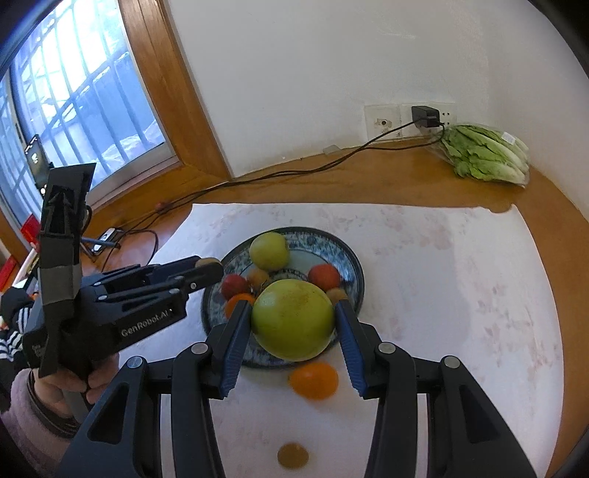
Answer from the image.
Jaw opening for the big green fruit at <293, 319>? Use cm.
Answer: I'd say 4.2 centimeters.
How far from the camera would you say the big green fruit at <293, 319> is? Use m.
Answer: 0.102 meters, roughly.
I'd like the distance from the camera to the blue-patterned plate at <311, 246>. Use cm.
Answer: Close to 26.9 centimeters.
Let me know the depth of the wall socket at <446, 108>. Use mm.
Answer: The wall socket at <446, 108> sits about 392 millimeters away.
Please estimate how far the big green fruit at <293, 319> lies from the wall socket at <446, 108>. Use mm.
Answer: Somewhere around 612 millimeters.
